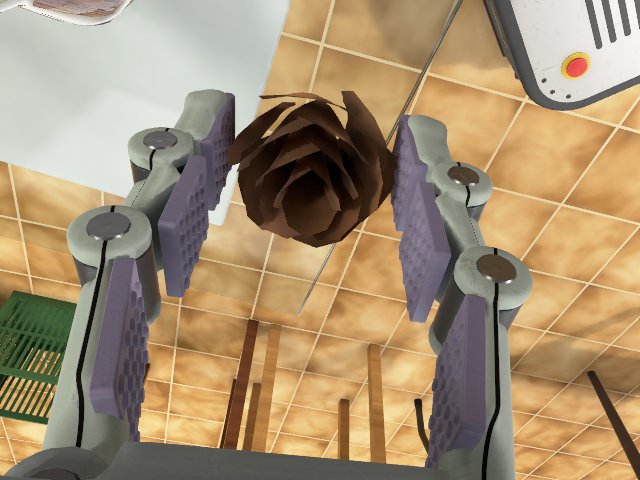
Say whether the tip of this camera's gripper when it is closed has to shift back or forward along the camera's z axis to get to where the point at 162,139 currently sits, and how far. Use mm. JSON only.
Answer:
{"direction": "back", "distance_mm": 20}

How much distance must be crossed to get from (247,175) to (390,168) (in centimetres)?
4.2

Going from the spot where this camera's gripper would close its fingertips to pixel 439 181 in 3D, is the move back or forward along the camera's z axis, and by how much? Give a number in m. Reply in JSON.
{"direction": "back", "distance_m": 0.019}

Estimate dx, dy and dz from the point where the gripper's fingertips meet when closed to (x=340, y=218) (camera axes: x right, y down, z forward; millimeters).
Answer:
(8, 14, 3)

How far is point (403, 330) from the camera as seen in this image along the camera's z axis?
1.742 meters

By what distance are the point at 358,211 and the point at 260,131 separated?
42 mm

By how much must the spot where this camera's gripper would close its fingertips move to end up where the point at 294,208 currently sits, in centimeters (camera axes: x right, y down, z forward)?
(-0.5, 1.1, 0.1)

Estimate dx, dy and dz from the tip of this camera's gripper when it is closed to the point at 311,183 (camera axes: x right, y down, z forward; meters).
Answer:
(0.000, 0.003, 0.009)

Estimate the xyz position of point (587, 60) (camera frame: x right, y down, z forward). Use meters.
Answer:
(0.456, -0.306, 0.858)

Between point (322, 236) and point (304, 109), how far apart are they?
3.6cm

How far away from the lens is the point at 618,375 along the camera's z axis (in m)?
1.856

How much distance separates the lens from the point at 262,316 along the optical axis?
1726 mm

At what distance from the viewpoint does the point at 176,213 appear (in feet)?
0.331

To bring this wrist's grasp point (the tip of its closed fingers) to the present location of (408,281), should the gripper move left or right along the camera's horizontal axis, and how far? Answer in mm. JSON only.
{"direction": "right", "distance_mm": 23}

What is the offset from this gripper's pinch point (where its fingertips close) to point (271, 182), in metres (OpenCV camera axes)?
(-0.011, 0.004, 0.001)

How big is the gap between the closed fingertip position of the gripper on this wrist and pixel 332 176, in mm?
9

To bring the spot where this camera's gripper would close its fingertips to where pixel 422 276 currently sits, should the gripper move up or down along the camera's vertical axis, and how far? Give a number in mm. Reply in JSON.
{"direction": "down", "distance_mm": 28}

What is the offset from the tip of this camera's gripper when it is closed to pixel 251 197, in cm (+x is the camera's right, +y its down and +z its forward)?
(-1.7, 0.8, 0.3)

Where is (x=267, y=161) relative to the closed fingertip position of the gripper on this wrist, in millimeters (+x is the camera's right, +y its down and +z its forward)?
(-13, -4, 10)

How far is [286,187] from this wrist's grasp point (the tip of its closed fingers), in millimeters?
9
